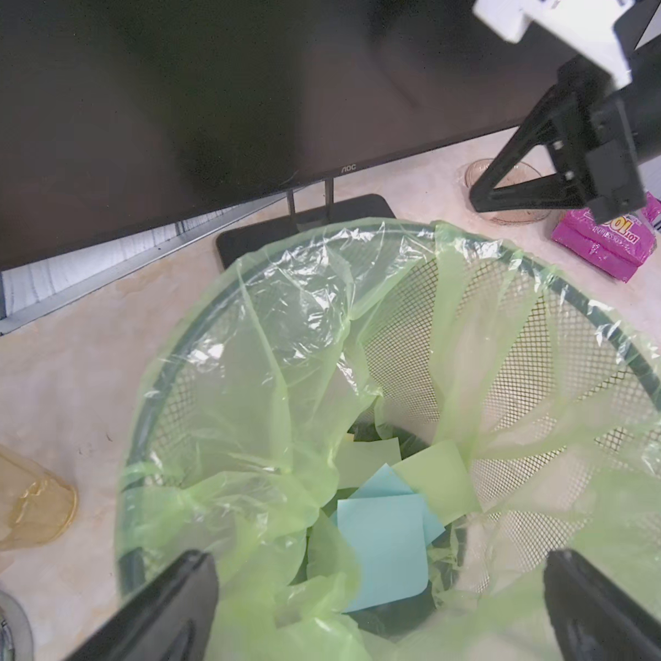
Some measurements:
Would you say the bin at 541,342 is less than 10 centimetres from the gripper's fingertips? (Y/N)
N.
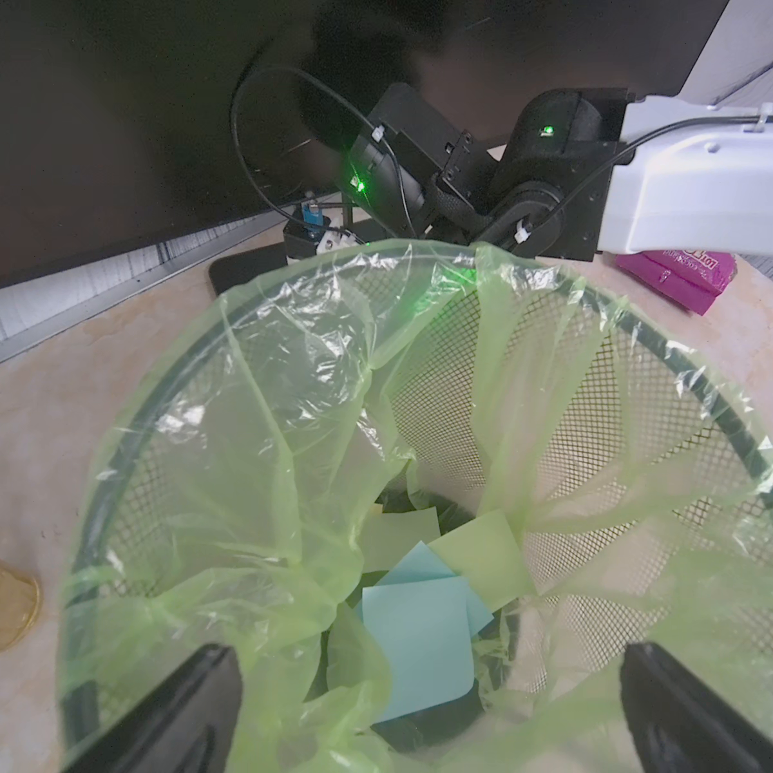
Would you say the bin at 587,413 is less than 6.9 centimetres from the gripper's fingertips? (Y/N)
N.
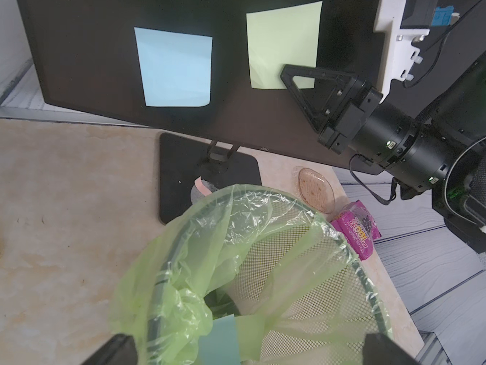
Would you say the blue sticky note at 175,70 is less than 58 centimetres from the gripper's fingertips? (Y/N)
Y.
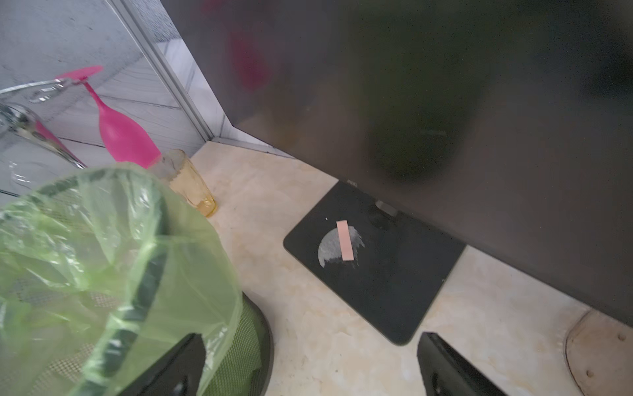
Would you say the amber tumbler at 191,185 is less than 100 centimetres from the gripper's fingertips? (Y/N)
Y.
